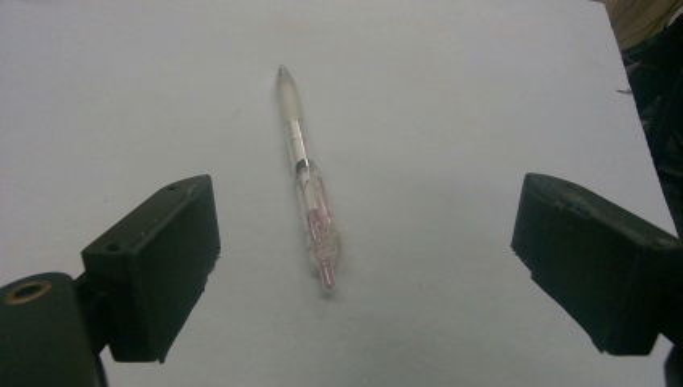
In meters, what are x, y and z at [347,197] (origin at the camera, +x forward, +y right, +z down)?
(0.176, 0.003, 0.002)

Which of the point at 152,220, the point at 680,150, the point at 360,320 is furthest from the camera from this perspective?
the point at 680,150

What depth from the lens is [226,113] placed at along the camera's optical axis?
0.20 m

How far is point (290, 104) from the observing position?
21.1 centimetres

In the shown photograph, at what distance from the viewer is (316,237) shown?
0.16 m

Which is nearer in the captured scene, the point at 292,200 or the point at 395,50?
the point at 292,200

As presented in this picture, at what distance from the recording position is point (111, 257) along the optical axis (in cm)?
6.1

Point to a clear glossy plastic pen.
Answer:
[311,197]

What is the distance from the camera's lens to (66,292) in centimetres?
6.1

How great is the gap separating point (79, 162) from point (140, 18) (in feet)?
0.45

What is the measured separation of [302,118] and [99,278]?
0.513 ft

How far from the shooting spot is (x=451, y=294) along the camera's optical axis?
0.15m

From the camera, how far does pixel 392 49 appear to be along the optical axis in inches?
9.84

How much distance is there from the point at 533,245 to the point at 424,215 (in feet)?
0.28

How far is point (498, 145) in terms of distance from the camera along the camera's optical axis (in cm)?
20.2

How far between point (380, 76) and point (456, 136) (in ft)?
0.22

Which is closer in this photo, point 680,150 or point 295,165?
point 295,165

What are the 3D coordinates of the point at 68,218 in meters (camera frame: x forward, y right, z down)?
(0.161, -0.126, 0.012)
